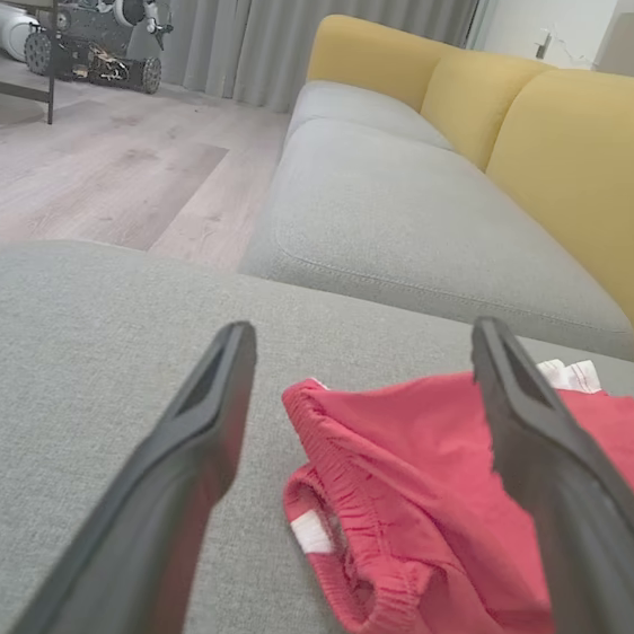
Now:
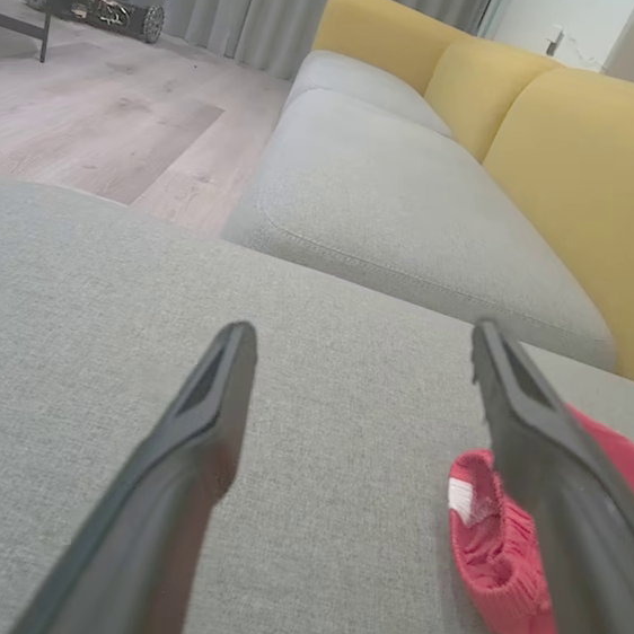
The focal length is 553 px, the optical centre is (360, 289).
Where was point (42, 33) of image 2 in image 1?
[47, 96]
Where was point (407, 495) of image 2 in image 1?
hidden
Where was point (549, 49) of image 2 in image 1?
[539, 52]
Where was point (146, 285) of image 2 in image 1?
[175, 324]
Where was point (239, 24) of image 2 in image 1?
[234, 65]
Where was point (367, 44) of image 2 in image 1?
[359, 69]
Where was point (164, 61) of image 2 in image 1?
[165, 109]
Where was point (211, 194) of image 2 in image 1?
[224, 232]
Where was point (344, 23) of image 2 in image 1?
[335, 52]
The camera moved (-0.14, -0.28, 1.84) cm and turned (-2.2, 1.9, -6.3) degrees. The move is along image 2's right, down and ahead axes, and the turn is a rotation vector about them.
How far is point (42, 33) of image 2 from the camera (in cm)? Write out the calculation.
In image 1: (47, 96)
Lens distortion: too large to triangulate
Depth ≈ 197.4 cm
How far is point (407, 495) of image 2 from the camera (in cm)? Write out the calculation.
In image 1: hidden, so can't triangulate
Depth ≈ 29.5 cm
